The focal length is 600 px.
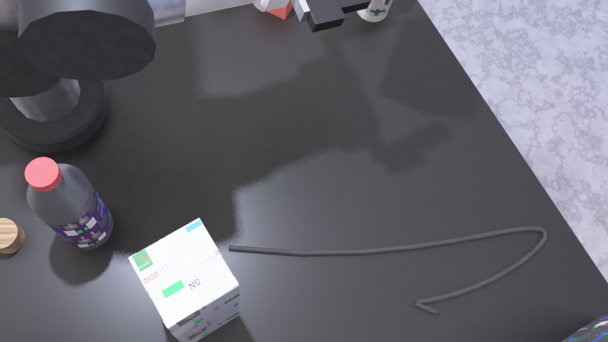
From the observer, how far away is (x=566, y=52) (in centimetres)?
201.0

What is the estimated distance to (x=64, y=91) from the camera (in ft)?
2.313

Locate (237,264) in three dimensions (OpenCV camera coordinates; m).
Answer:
(-0.081, 0.115, 0.732)

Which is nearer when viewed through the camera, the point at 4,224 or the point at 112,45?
the point at 112,45

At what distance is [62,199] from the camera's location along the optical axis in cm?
58.6

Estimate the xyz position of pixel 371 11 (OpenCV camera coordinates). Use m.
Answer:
(0.097, -0.228, 0.859)

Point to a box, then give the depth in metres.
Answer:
(188,282), 0.521 metres

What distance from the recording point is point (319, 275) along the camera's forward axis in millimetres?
738

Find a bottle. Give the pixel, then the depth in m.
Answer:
(68, 203), 0.593 m

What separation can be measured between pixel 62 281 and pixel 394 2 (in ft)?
1.968

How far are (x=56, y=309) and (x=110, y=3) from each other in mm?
405

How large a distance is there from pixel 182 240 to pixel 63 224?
16.3cm

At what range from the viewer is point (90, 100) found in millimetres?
752

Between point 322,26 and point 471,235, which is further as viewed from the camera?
point 471,235

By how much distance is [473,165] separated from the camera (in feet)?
2.671

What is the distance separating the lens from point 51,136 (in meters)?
0.729

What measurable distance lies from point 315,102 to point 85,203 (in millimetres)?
343

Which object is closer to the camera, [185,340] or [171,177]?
[185,340]

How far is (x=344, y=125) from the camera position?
0.815 meters
